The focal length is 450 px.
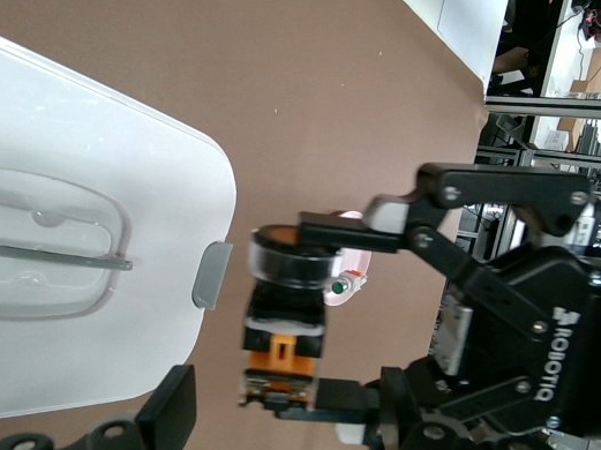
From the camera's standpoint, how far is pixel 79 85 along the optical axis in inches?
11.68

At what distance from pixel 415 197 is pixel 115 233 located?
25.2 cm

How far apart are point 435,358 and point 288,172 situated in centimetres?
54.2

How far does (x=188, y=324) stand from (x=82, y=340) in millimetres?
97

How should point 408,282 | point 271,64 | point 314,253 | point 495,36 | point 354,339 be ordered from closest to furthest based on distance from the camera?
point 314,253 < point 271,64 < point 354,339 < point 408,282 < point 495,36

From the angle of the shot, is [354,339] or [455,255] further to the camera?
[354,339]

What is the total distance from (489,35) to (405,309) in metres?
0.787

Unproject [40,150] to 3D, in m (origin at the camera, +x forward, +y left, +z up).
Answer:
(0.287, 0.164, 0.047)

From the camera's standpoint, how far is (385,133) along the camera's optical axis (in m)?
0.897

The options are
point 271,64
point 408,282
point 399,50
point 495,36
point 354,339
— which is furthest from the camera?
point 495,36

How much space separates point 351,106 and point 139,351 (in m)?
0.565

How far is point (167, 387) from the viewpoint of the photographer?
138mm

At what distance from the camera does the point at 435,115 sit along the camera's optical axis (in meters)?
1.052

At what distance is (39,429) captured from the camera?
480 mm

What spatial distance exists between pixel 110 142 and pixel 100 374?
0.595ft

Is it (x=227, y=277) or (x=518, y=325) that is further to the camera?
(x=227, y=277)

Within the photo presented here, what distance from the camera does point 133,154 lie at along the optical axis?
33.5 cm

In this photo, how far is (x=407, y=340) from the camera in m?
1.211

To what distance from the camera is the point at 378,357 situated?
1089mm

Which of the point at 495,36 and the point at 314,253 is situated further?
the point at 495,36

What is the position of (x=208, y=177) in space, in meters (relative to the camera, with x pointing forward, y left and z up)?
(0.393, 0.080, 0.042)

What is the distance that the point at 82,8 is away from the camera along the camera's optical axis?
1.411 ft

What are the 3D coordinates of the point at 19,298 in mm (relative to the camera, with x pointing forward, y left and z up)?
(296, 184, -48)
